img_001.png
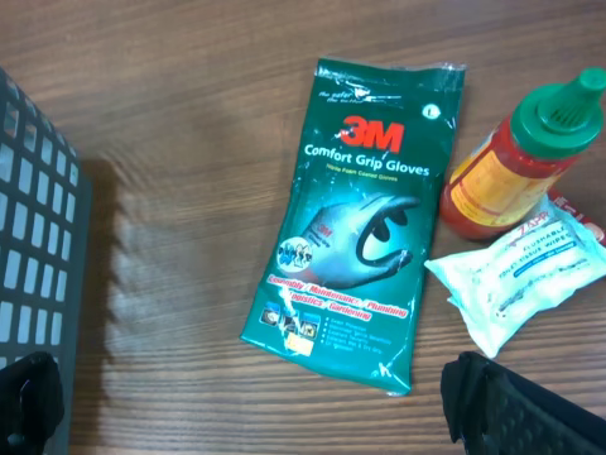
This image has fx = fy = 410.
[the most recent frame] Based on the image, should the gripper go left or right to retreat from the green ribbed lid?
left
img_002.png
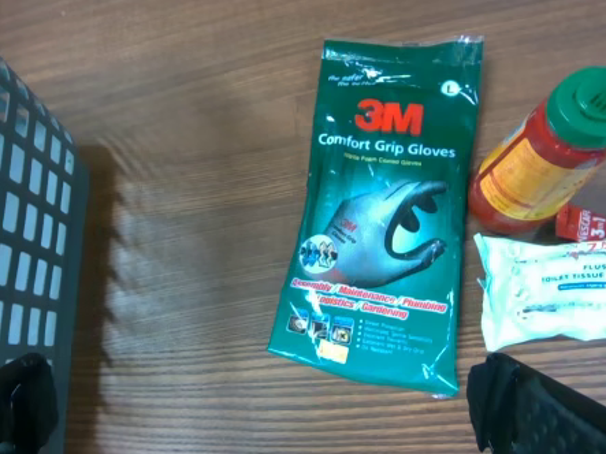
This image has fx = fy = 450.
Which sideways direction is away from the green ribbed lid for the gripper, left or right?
left
